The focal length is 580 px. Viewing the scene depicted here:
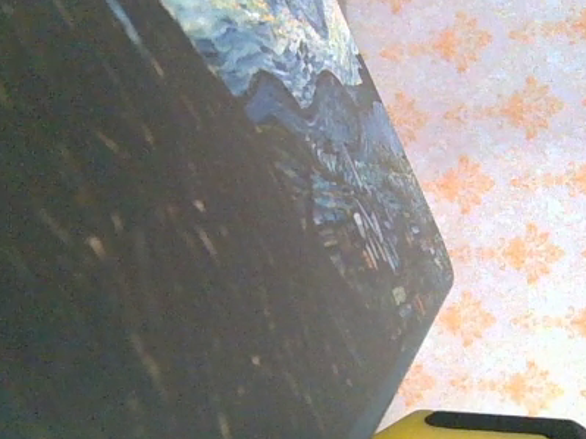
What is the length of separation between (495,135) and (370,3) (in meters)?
0.193

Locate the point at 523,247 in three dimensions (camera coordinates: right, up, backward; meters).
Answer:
(0.233, -0.029, -0.615)

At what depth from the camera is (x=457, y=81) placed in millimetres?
624

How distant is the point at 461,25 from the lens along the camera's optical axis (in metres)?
0.619

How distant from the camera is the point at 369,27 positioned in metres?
0.648

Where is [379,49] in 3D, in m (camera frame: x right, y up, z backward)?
(0.091, 0.182, -0.646)

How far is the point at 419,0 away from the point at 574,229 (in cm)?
28.0

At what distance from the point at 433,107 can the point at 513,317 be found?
234 mm

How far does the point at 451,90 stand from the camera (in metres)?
0.627

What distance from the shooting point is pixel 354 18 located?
652 millimetres

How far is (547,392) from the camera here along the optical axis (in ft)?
2.026

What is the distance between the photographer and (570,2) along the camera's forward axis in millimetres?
587

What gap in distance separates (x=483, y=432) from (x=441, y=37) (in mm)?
553

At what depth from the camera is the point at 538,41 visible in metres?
0.598

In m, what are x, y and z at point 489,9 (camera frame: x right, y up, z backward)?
(0.193, 0.207, -0.610)

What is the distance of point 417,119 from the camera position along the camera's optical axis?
2.098 ft
